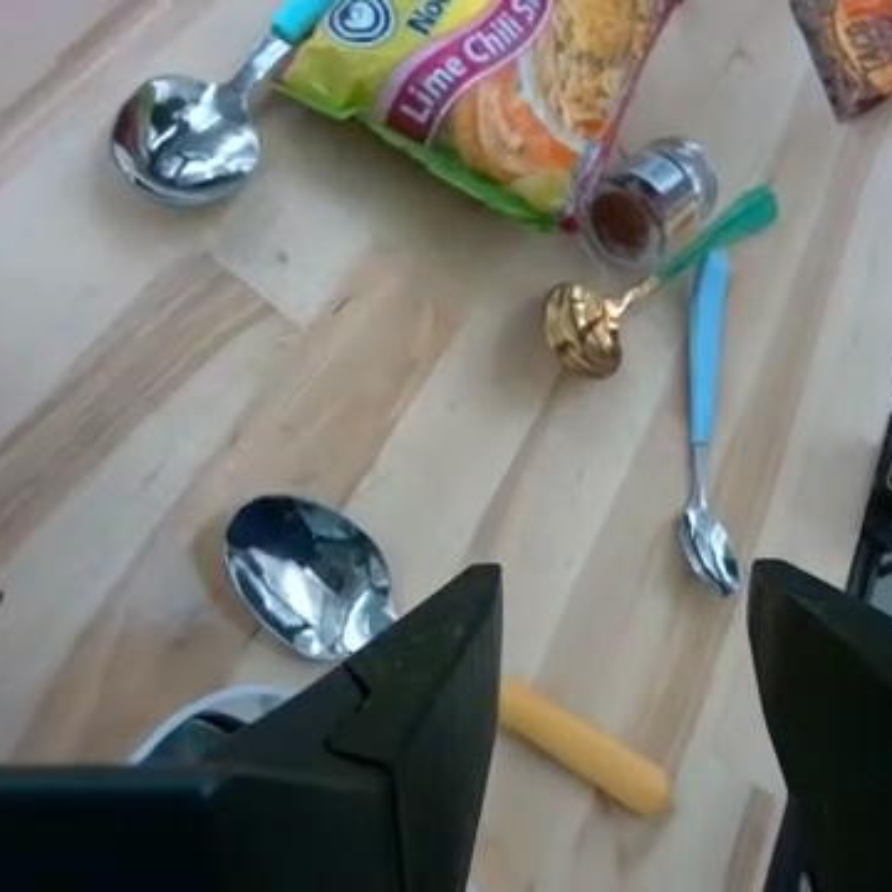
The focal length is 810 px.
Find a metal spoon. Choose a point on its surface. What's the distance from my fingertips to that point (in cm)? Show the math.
Where the fingertips would meet: pixel (631, 593), depth ≈ 11.0 cm
Metal spoon: pixel (707, 546), depth ≈ 32.7 cm
Forward = object depth - fingertip depth = 32.7 - 11.0 = 21.7 cm
Right of the fingertips ≈ 5.1 cm
Down from the fingertips ≈ 1.9 cm
Straight-line distance = √(forward² + right² + down²) = √(21.7² + 5.1² + 1.9²) = 22.4 cm
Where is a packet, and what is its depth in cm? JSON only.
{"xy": [486, 83], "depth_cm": 27.4}
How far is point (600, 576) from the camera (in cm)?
31.2
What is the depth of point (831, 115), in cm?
47.2
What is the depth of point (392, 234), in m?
0.289
